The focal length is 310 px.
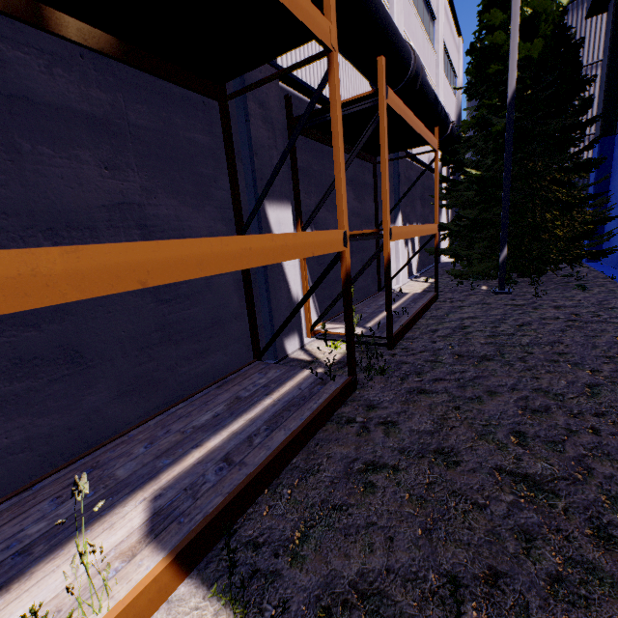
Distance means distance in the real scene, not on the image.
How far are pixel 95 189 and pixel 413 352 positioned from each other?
519 cm

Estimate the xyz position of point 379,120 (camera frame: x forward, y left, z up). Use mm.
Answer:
(5051, -1144, 3086)

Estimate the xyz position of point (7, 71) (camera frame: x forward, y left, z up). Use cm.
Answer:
(265, 259, 203)

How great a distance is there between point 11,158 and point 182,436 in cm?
304

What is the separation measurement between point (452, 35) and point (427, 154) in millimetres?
11354

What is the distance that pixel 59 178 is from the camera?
2.99 meters

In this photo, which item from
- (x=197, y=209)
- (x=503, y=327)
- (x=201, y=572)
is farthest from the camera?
(x=503, y=327)

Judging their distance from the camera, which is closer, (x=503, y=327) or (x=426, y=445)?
(x=426, y=445)

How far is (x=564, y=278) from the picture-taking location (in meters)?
10.9

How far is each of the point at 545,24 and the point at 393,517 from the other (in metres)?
14.4

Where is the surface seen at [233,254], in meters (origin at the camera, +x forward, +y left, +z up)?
(2.35, 0.58, 0.41)

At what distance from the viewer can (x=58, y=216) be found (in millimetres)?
2994

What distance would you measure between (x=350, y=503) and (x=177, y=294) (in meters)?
3.17

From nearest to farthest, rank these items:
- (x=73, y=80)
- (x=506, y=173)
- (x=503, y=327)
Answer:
(x=73, y=80) < (x=503, y=327) < (x=506, y=173)

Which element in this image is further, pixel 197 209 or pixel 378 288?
pixel 378 288

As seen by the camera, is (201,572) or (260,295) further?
(260,295)

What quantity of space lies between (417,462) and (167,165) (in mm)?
4453

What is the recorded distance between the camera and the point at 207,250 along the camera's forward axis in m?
2.14

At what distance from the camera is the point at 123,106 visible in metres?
3.44

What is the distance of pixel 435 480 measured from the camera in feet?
9.03

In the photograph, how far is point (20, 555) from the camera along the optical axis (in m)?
2.16

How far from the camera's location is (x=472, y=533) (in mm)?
2250

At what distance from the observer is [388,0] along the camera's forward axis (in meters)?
10.2
